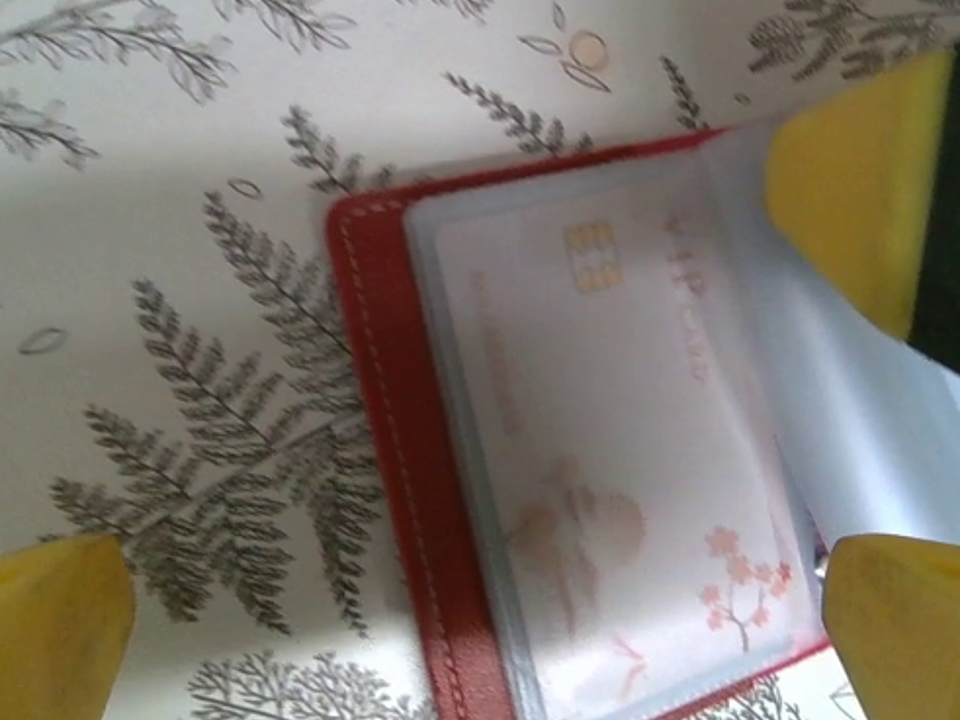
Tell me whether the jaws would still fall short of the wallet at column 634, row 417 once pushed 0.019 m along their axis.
Yep
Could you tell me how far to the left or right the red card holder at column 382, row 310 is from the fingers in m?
0.020 m left
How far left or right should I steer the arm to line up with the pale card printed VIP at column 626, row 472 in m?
0.021 m right
